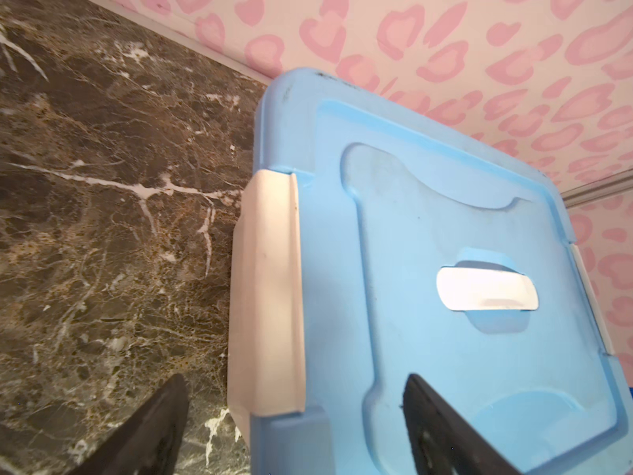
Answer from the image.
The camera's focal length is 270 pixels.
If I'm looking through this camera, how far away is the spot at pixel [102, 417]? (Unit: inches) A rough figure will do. Approximately 8 inches.
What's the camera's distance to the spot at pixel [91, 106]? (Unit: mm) 250 millimetres from the camera.
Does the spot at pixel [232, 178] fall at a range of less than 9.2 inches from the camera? Nope.
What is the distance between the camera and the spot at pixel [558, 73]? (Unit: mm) Roughly 426 millimetres from the viewpoint.
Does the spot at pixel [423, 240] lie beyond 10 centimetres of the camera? Yep.
